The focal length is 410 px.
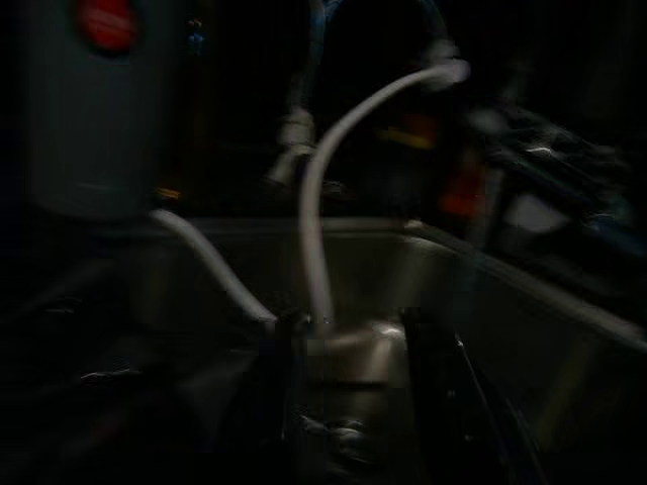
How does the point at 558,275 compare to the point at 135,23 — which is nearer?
the point at 135,23

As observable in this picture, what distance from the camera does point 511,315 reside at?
606 mm

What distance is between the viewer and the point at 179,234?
1.416ft

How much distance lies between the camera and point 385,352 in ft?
2.231

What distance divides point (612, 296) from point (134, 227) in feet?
1.975

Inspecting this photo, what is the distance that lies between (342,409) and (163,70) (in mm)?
457

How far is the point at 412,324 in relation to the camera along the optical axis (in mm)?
96

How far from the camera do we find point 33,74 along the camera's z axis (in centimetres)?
30.7

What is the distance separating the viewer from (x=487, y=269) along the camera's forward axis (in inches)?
24.86

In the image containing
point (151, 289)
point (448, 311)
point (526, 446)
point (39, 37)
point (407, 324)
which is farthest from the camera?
point (448, 311)

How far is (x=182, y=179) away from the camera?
0.459 metres

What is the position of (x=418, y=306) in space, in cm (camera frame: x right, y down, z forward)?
(14.9, 10.8, 68.9)

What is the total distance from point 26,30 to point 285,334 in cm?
34.4

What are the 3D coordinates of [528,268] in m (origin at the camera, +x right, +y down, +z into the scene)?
(0.309, 0.041, 0.636)

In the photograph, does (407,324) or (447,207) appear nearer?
(407,324)

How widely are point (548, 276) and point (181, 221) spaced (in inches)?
19.89

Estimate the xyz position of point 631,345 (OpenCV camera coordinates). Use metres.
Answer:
(0.371, 0.127, 0.504)

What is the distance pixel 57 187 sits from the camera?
33.3 centimetres

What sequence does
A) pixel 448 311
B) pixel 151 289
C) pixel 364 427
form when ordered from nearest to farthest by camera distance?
pixel 151 289
pixel 364 427
pixel 448 311

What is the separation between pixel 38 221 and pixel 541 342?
61.3cm

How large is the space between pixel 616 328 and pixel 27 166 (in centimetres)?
66.1

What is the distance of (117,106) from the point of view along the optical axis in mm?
327
